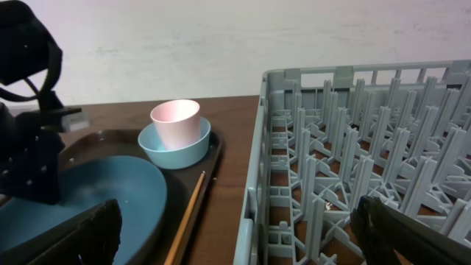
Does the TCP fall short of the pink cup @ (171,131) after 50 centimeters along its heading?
no
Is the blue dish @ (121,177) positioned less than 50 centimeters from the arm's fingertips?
yes
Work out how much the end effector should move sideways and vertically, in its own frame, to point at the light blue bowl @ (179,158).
8.4 centimeters left and 11.7 centimeters down
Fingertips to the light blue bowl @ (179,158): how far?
28.1 centimeters
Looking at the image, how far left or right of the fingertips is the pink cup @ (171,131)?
9.3 centimeters left
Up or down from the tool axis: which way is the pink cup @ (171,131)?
down
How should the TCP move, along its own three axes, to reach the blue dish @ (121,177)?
15.8 centimeters left, 12.6 centimeters down and 20.4 centimeters forward
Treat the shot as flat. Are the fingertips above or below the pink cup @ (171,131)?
below
